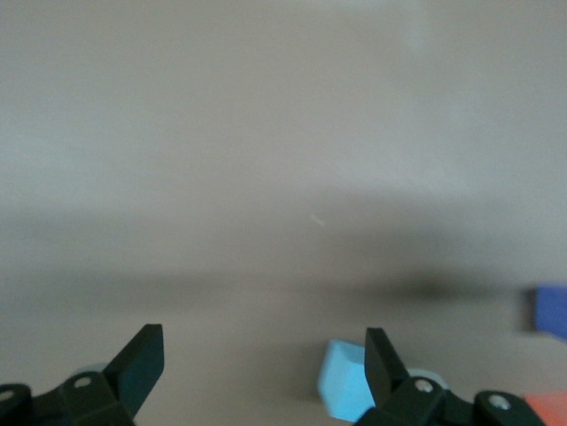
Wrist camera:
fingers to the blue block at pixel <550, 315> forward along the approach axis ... 0.226 meters
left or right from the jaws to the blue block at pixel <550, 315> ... Right
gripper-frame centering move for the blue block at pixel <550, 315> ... Right: 0.317 meters, down: 0.072 meters
